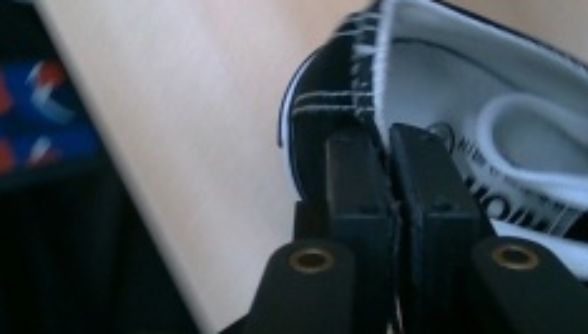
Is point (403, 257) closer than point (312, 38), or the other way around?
point (403, 257)

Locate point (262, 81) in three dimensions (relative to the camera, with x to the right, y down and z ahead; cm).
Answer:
(-1.1, -3.2, 20.6)

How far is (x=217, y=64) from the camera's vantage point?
8.27 inches

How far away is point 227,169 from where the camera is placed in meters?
0.21

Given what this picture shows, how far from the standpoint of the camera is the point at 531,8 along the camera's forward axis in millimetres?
187

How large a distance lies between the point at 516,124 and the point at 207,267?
12.0 cm

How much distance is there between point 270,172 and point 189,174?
1.22 inches

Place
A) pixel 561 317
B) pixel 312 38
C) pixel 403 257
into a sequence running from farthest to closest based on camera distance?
pixel 312 38 > pixel 403 257 > pixel 561 317

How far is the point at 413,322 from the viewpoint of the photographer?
0.08m

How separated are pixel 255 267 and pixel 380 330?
12.9cm

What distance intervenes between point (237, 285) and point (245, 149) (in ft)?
0.16

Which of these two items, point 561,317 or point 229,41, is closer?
point 561,317

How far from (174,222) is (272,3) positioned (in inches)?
3.57

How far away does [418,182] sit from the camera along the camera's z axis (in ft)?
0.28

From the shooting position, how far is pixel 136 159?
0.705 ft

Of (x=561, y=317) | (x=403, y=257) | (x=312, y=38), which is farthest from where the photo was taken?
(x=312, y=38)

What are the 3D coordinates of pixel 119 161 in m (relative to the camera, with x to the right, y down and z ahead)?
(-0.067, -0.002, 0.219)

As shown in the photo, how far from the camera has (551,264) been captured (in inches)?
2.67

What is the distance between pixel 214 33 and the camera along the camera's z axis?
0.691 ft

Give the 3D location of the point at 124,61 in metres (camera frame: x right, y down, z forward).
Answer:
(-0.066, -0.042, 0.218)

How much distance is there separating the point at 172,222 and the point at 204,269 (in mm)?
22

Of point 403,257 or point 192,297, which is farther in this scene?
point 192,297

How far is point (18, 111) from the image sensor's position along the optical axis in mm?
275
